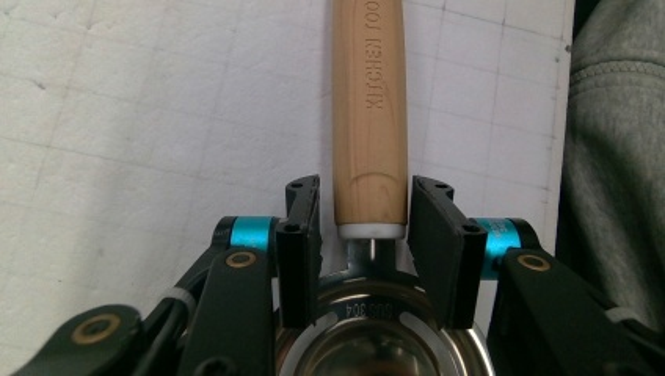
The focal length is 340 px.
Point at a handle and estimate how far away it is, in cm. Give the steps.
Position in the image: (369, 102)
Endpoints: (334, 120), (406, 119)
Size in pixels = sqrt((406 - 334)^2 + (120 - 119)^2) = 72 px
Physical size: about 2.0 cm
Distance from the camera = focal length * physical size / size in pixels = 340 * 2.0 / 72 = 9.4 cm
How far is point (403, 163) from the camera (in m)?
0.088
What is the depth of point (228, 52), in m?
0.115
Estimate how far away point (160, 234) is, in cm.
10.5
